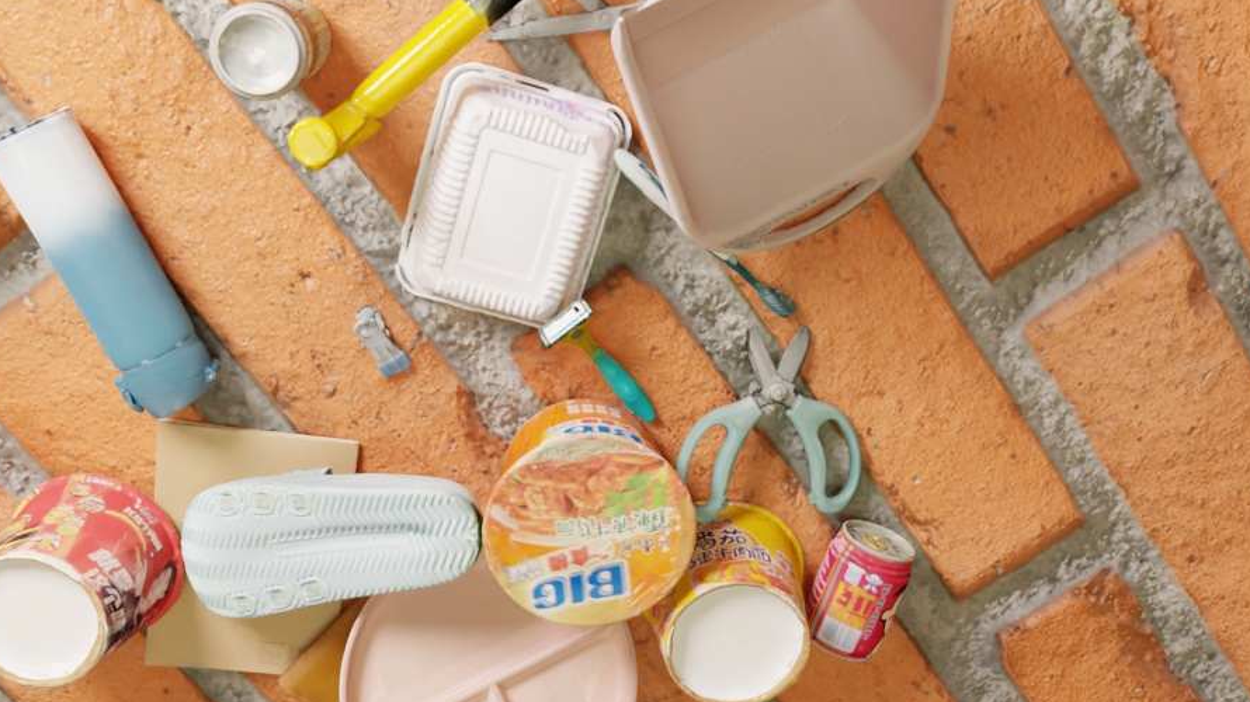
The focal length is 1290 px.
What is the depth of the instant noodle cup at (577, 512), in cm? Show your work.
Endpoints: (588, 399), (588, 625)
Physical size ≈ 16.6 cm
Apparent size = 625 − 399 = 226 px
Depth = focal length × physical size / apparent size = 1290 × 16.6 / 226 = 94.8 cm
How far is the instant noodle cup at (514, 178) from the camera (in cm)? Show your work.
Endpoints: (546, 82), (481, 313)
Physical size ≈ 16.7 cm
Apparent size = √((546 − 481)² + (313 − 82)²) = 240 px
Depth = focal length × physical size / apparent size = 1290 × 16.7 / 240 = 89.8 cm
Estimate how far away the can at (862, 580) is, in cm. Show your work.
Endpoints: (884, 526), (829, 651)
Physical size ≈ 10.7 cm
Apparent size = √((884 − 829)² + (651 − 526)²) = 137 px
Depth = focal length × physical size / apparent size = 1290 × 10.7 / 137 = 100.8 cm
